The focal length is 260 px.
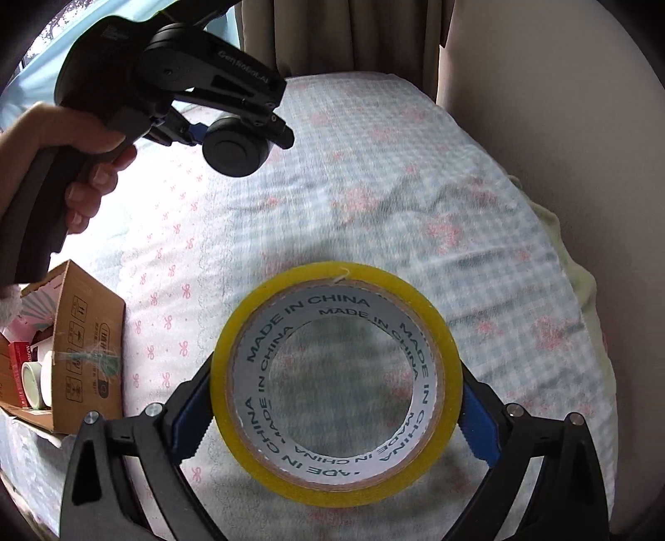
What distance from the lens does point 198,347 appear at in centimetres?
20.0

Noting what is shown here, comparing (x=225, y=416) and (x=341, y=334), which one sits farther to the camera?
(x=341, y=334)

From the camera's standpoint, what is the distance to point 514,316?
19.6 cm

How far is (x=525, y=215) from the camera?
0.809ft

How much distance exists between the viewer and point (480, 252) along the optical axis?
22.9 cm

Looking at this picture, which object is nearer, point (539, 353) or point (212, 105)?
point (212, 105)

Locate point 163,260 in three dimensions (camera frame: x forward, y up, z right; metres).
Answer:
(0.248, 0.027, -0.195)

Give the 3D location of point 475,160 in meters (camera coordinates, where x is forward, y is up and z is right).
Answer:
(0.297, 0.178, 0.205)

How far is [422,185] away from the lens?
275 mm

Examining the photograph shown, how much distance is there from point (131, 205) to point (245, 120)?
0.322 meters

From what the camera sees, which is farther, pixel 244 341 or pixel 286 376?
pixel 286 376

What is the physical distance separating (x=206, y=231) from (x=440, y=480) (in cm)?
33.1

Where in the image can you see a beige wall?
(573, 124)

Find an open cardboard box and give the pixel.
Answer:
[79,341]

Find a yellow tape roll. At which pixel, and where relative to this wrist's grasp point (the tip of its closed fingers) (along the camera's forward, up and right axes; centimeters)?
(336, 384), offset (5.3, -3.9, 0.2)

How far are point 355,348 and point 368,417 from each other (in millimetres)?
55

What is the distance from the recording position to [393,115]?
1.185 feet

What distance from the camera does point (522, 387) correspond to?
0.165 meters

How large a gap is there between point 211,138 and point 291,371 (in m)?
0.185

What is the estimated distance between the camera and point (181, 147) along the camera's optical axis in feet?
1.216
